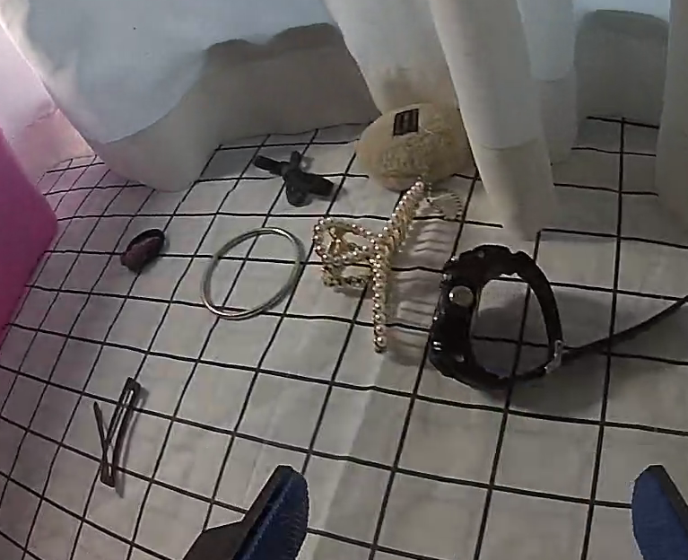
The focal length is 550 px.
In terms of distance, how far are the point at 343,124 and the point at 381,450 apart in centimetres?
27.1

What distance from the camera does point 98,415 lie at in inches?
13.29

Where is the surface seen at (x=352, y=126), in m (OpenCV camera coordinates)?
(0.004, -0.123, 0.433)

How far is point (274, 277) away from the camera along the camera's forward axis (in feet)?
1.176

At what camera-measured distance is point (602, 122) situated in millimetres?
361

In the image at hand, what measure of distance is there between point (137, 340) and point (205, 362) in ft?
0.222

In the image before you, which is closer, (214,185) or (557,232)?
(557,232)

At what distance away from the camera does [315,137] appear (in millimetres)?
443

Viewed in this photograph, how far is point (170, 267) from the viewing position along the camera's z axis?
39.9 cm

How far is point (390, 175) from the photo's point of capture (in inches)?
13.86

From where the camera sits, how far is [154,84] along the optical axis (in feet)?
1.324

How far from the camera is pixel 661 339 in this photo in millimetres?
250

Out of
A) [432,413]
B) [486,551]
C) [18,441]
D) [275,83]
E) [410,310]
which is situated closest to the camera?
[486,551]

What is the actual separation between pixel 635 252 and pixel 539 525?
16.6 cm

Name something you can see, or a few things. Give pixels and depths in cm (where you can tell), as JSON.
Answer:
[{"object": "dark hair tie", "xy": [144, 250]}, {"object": "silver bangle", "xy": [253, 274]}, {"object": "black bow clip", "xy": [291, 179], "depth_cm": 39.5}, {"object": "black watch", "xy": [500, 319], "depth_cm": 28.8}]

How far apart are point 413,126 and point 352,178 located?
6.8cm

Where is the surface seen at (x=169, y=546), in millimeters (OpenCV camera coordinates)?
(-103, 140, 269)

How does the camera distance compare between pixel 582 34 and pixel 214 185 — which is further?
pixel 214 185
